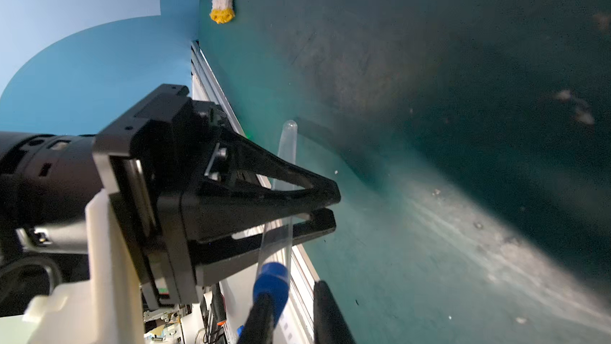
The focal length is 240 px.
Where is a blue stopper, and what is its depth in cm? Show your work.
Position in the image: (271, 277)
Edges: (254, 285), (288, 297)
Size in the image = √((288 - 254)² + (297 - 285)²) = 36 px
True size ≈ 1.4 cm
Depth = focal length × true size / size in the image = 240 × 1.4 / 36 = 9.3 cm
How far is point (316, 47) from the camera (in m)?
0.183
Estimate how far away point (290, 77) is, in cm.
21.9
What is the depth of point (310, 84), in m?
0.195
